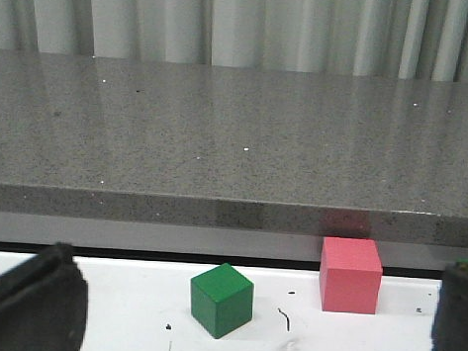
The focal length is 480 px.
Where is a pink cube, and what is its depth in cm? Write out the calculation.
Location: (351, 272)
Edges: (348, 311), (353, 239)
Span in the image = √((353 − 348)² + (311 − 239)²) = 72 px
Physical span ≈ 8.1 cm
Depth = focal length × physical span / span in the image = 480 × 8.1 / 72 = 54.0 cm
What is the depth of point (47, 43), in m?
1.130
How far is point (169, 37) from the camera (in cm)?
110.9
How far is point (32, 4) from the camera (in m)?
1.121
